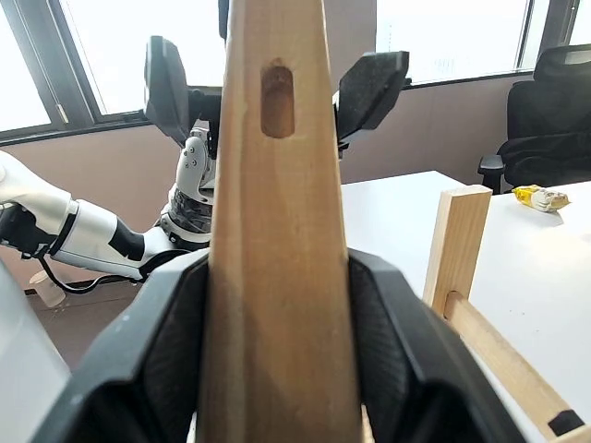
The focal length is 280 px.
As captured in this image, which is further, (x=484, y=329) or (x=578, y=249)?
(x=578, y=249)

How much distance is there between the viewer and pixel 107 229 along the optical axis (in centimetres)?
33.2

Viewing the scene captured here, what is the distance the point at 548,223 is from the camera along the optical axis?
1.929 feet

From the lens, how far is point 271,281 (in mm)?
78

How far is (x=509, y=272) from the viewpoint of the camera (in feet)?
1.57

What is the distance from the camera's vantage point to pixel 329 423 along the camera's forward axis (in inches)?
2.66

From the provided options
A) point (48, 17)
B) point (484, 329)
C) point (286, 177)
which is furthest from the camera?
point (48, 17)

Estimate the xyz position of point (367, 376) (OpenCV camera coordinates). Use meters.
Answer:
(0.019, 0.034, 0.069)

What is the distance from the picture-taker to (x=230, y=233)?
83 millimetres

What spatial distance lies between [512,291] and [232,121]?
0.52 meters

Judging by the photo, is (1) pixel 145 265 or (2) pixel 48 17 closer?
(1) pixel 145 265

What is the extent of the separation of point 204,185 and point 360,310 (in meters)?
0.26

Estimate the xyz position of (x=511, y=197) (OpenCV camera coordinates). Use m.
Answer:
(0.555, -0.098, 0.706)

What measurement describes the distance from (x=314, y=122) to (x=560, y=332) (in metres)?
0.47

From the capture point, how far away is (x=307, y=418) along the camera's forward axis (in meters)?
0.07

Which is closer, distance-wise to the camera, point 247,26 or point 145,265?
point 247,26

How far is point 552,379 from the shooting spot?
12.50 inches

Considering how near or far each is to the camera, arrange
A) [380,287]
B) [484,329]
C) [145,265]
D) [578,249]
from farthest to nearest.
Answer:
[578,249] > [145,265] > [484,329] > [380,287]

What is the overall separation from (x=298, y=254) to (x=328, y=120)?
0.05 metres

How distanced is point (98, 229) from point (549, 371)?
55.6 centimetres

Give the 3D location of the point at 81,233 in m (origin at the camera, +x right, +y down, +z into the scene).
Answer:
(-0.237, -0.003, 0.319)

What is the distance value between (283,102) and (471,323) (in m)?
0.23

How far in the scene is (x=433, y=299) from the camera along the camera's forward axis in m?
0.26
